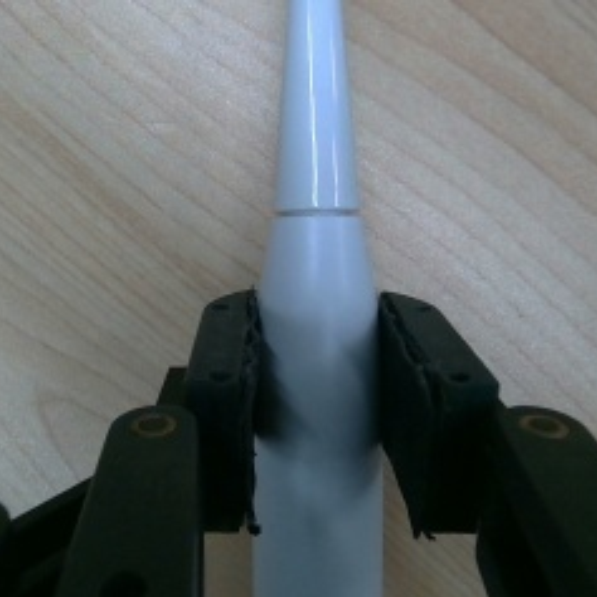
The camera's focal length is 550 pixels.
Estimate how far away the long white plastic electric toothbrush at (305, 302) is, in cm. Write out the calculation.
Real size ≈ 1.8 cm
Edge pixels: (260, 302), (374, 302)
Size in pixels = 374 - 260 = 114 px
Distance from the camera = focal length · real size / size in pixels = 550 · 1.8 / 114 = 8.7 cm
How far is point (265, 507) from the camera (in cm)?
9.0
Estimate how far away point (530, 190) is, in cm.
11.1
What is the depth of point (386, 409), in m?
0.09
